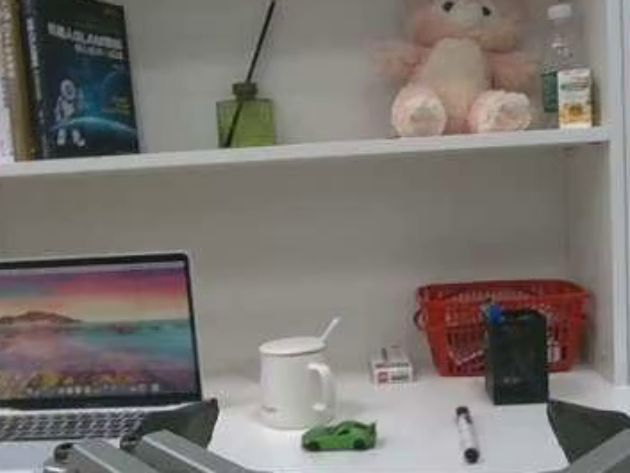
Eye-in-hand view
Query: So how far away from us is the car at 339,436 in this picture?
Result: 29.5 in
Query: Where along the depth axis is the point at 291,93, counting from the camera?
Result: 45.9 in
Query: camera distance: the point at 438,220 less than the point at 488,402?
Result: no
Query: Straight-line distance, the car at 339,436 to the point at 304,132?
Result: 22.5 in
Query: Tell me the distance between the camera and the point at 304,132.
Result: 46.0 in
